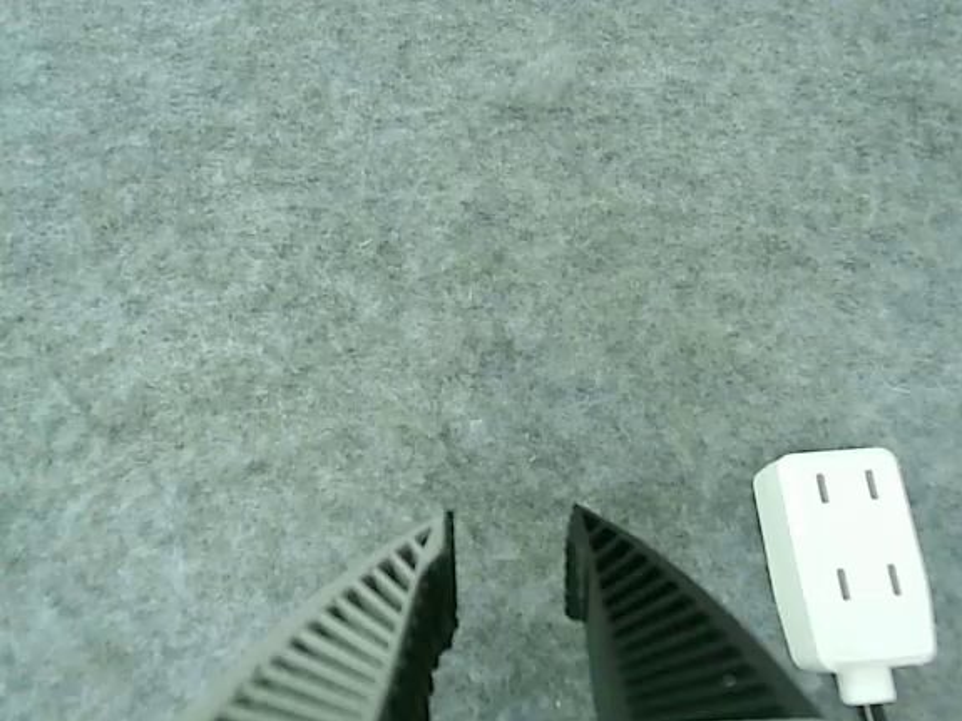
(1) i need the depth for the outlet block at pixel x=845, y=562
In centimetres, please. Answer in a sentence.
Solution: The estimated depth of the outlet block at pixel x=845, y=562 from the camera is 17.0 cm.
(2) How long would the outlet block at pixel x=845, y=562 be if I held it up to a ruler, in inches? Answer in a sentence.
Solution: Lengthwise, the outlet block at pixel x=845, y=562 comes in at around 2.2 in.
